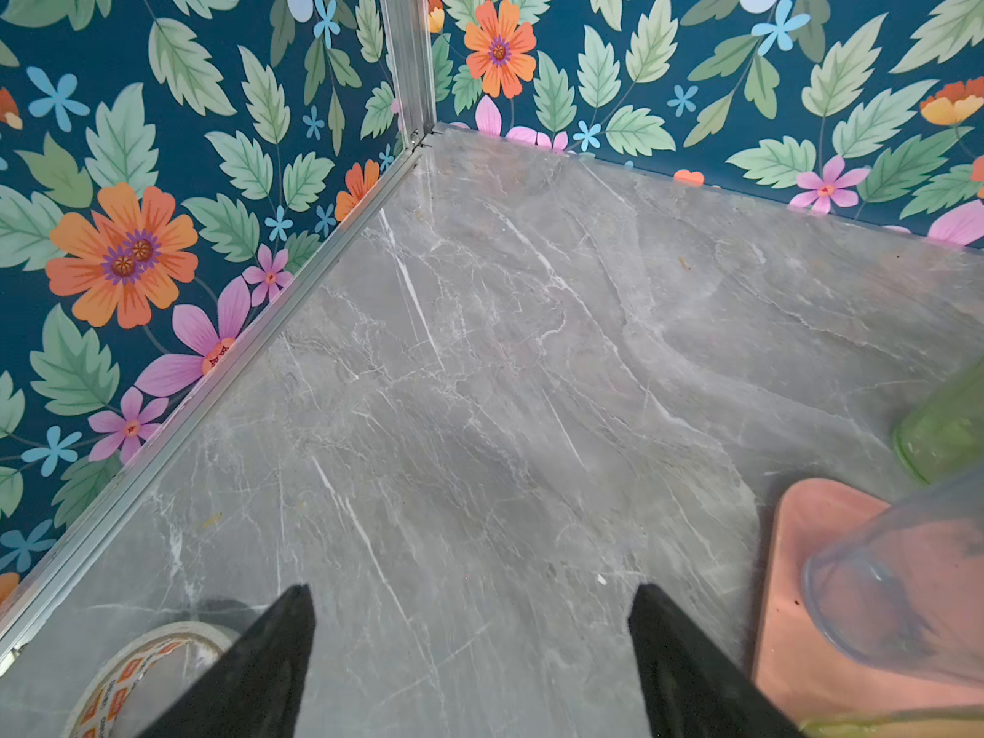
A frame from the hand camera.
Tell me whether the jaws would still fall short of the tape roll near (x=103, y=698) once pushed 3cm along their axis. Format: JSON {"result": true}
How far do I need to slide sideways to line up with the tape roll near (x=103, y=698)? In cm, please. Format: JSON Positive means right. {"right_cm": -18.9}
